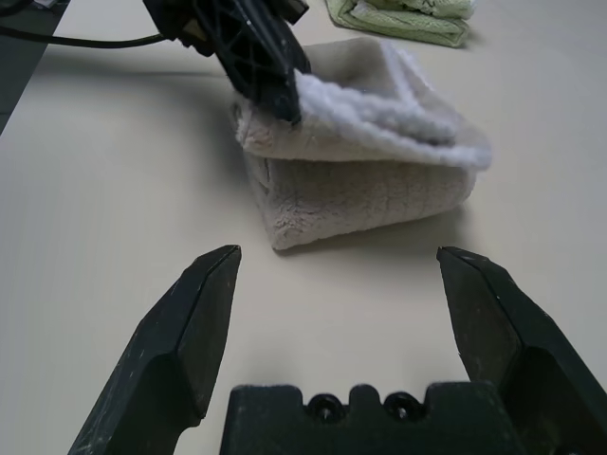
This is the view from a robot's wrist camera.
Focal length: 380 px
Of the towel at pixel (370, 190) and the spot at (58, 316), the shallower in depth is the spot at (58, 316).
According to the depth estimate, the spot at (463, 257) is 10.7 cm from the camera.
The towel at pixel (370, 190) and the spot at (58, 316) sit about 16.4 cm from each other.
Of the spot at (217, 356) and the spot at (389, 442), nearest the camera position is the spot at (389, 442).
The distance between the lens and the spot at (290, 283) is 19.8 cm.
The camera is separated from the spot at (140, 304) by 17.6 cm.
